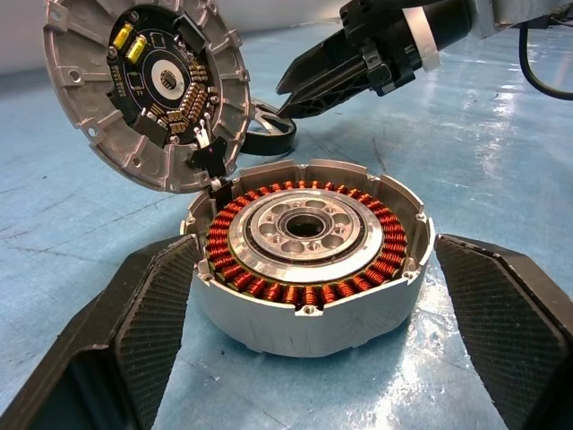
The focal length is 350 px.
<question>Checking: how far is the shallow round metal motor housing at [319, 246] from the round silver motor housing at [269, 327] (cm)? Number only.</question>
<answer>3.6</answer>
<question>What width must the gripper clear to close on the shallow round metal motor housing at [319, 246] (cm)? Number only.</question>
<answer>8.3</answer>
